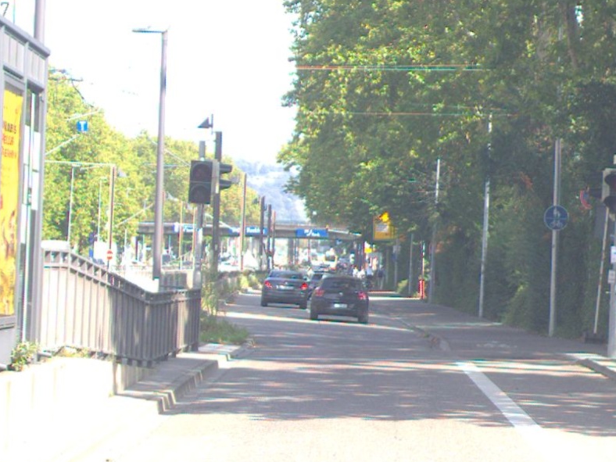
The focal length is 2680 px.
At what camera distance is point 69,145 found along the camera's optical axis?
22.0m

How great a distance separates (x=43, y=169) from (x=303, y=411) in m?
5.96

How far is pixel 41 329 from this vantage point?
20.7 metres

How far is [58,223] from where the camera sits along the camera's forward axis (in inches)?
863

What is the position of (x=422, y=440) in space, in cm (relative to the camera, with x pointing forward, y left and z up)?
(2187, -93, -170)

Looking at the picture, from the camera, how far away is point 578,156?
6782cm

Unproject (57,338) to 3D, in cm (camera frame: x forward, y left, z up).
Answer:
(2072, 193, -82)

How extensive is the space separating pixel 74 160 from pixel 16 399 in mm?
4016

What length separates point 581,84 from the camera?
186 ft

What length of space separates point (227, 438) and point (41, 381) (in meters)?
2.54

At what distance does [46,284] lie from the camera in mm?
21019

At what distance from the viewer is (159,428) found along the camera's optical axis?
74.8ft

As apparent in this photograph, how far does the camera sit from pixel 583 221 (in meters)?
64.9

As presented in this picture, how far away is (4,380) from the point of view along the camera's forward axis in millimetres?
17795

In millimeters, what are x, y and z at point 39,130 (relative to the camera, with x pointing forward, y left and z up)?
(20201, 2016, 747)
